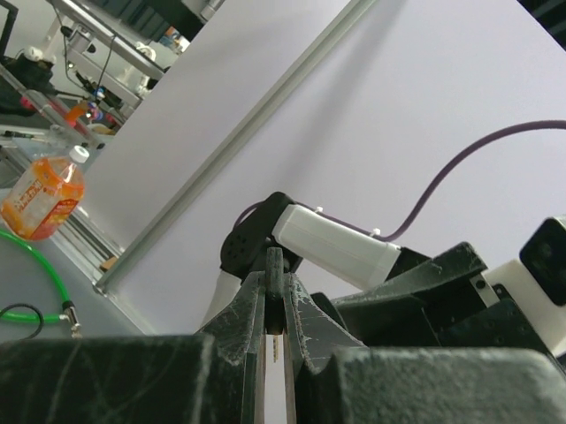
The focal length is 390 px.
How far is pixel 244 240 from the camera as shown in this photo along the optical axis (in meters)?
0.508

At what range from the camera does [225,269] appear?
50.9cm

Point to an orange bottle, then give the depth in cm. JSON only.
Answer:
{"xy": [41, 199], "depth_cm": 68.5}

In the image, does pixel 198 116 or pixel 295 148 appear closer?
pixel 295 148

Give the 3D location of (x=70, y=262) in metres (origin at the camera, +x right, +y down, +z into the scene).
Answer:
(-0.432, 0.103, 0.771)

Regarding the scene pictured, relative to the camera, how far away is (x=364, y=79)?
708 millimetres

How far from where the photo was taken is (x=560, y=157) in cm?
67.5

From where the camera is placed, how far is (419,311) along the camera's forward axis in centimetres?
25.2

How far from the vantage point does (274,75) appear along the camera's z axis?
0.830m

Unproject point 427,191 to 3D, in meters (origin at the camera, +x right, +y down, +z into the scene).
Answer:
(0.264, -0.038, 0.704)

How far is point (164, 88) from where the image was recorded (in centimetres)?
92.9

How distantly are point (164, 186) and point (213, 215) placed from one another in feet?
0.685

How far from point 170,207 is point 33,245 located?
27.1 centimetres

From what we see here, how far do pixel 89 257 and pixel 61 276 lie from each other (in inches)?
4.39

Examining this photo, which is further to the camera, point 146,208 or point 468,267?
point 146,208

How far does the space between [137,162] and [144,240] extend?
262mm

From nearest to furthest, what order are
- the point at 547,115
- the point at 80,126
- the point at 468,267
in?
the point at 468,267 → the point at 547,115 → the point at 80,126

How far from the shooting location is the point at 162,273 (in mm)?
796
